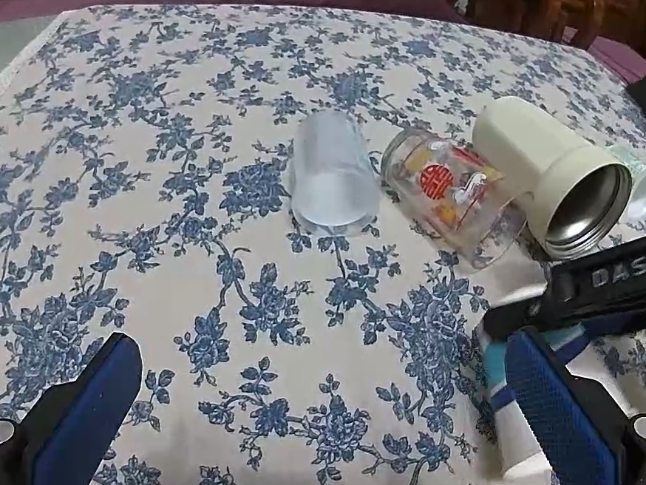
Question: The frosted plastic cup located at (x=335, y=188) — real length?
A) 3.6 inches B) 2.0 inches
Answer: A

